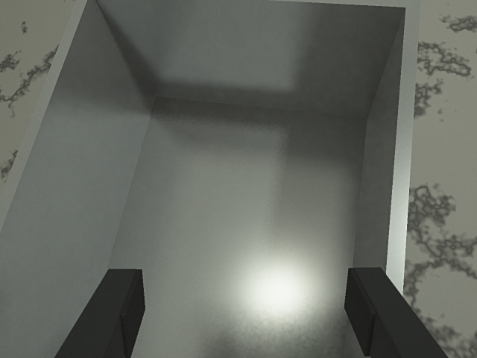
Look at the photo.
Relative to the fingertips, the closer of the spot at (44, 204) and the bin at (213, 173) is the spot at (44, 204).
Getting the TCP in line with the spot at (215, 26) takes 0.8 centimeters to the left and 5.4 centimeters up.
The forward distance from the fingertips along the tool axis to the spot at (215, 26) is 7.6 centimeters.
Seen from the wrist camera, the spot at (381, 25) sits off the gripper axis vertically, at 5.5 centimeters up.
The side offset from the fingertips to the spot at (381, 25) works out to 4.4 centimeters to the right.
